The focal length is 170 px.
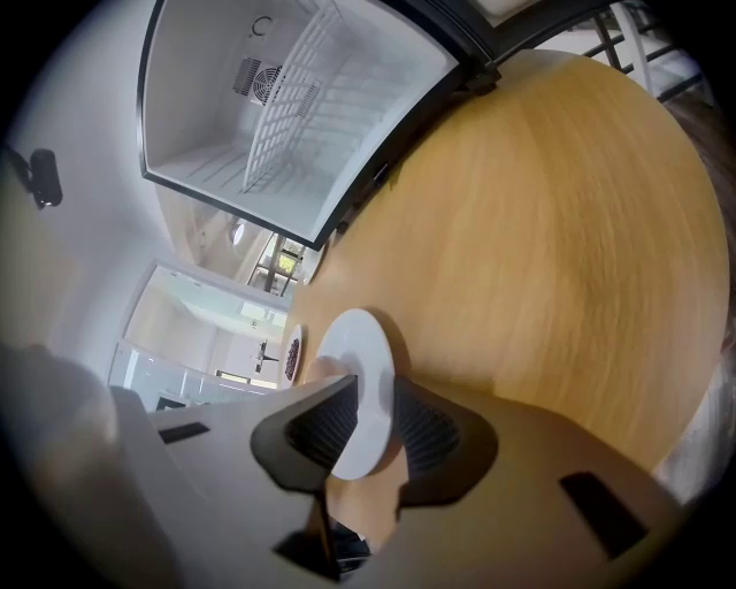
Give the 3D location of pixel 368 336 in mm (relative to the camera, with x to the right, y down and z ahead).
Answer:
(-3, 36, 138)

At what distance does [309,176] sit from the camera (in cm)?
39.4

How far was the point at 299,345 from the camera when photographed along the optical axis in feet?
1.032

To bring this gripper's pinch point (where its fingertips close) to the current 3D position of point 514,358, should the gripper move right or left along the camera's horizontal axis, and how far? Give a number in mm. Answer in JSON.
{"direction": "right", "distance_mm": 67}

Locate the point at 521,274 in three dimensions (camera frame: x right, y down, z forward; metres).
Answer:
(0.069, -0.008, 0.066)

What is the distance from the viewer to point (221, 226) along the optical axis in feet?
11.461

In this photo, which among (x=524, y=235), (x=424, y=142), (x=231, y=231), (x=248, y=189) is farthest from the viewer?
(x=231, y=231)

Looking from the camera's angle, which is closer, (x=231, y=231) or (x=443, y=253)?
(x=443, y=253)

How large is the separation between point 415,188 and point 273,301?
206.2cm

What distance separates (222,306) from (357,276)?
257.9 centimetres

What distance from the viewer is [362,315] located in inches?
5.90

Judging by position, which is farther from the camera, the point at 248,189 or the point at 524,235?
the point at 248,189

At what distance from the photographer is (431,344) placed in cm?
9.7

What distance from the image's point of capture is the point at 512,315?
0.214 feet

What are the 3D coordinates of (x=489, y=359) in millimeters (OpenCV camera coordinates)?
(53, 31, 68)

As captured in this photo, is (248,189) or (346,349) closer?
(346,349)

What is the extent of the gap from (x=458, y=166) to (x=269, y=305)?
213.4 cm

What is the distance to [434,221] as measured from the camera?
0.429ft

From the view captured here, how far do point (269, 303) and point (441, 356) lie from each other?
211.5cm

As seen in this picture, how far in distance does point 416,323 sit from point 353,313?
6.4cm

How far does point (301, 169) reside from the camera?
37.9 cm

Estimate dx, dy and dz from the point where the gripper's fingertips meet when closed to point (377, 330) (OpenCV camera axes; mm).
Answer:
(11, -23, 27)

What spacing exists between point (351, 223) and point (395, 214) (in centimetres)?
15.9

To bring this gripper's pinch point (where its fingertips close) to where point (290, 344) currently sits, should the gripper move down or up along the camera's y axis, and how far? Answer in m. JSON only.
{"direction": "down", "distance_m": 0.073}

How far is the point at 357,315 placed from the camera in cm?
15.3

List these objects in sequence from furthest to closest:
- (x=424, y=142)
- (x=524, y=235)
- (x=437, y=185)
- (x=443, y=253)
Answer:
(x=424, y=142) → (x=437, y=185) → (x=443, y=253) → (x=524, y=235)

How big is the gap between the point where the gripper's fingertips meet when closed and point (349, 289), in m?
0.134
